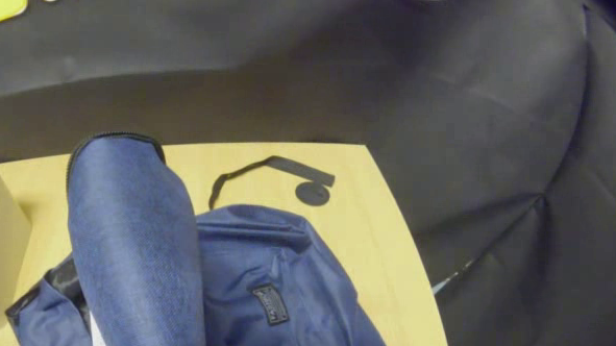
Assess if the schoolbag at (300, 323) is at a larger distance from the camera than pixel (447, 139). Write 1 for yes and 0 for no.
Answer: 0
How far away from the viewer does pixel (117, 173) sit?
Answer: 5 inches
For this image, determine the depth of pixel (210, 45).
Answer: 19 inches
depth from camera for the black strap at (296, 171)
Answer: 24 inches
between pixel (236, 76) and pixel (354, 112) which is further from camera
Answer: pixel (354, 112)
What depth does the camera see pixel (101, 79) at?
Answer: 18 inches
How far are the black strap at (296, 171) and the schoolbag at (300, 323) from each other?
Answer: 13 inches
